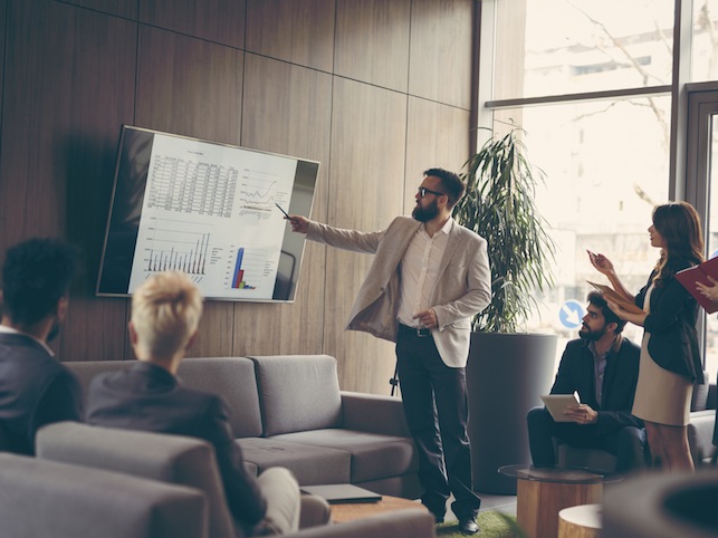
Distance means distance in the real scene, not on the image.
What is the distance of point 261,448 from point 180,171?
1.50m

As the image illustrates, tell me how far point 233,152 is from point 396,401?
1667mm

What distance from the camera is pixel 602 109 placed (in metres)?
6.56

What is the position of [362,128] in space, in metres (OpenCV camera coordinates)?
(0.02, -0.93, 6.01)

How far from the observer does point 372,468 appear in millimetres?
4674

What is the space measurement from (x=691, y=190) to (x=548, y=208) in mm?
1071

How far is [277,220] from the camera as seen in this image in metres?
5.31

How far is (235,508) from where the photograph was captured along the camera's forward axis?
2049mm

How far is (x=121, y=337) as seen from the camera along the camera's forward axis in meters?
4.65

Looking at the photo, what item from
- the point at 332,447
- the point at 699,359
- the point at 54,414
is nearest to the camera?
the point at 54,414

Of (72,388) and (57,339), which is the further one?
(57,339)

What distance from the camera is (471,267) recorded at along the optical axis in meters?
4.78

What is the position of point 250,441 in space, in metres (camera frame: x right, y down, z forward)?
(-0.56, 0.89, 4.69)

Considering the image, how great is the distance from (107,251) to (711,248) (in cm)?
388

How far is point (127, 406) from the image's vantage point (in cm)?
205

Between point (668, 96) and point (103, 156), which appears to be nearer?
point (103, 156)

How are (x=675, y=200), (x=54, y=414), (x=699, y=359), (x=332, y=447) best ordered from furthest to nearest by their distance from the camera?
(x=675, y=200)
(x=332, y=447)
(x=699, y=359)
(x=54, y=414)

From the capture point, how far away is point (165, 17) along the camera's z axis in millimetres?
4816

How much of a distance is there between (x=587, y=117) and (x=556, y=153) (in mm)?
337

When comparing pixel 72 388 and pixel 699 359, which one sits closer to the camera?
pixel 72 388

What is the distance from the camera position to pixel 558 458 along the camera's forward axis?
15.3ft

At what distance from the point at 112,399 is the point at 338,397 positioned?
3.43 metres

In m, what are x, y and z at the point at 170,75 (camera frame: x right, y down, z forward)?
(-1.00, -1.03, 4.84)
